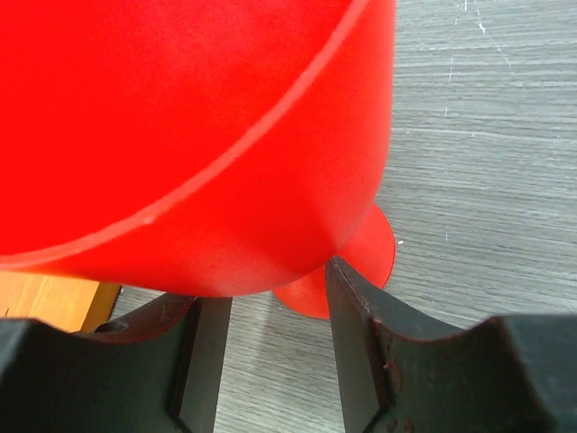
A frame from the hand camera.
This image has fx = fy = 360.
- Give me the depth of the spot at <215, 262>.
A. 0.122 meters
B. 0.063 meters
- B
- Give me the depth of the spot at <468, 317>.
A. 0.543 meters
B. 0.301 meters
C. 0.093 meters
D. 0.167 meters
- D
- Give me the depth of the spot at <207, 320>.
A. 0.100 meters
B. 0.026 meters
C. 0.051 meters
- A
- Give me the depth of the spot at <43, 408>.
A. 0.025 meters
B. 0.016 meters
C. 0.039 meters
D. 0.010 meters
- C
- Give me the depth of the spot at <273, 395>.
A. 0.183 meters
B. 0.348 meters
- A
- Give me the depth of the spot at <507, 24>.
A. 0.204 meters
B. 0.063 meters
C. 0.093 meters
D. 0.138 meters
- A
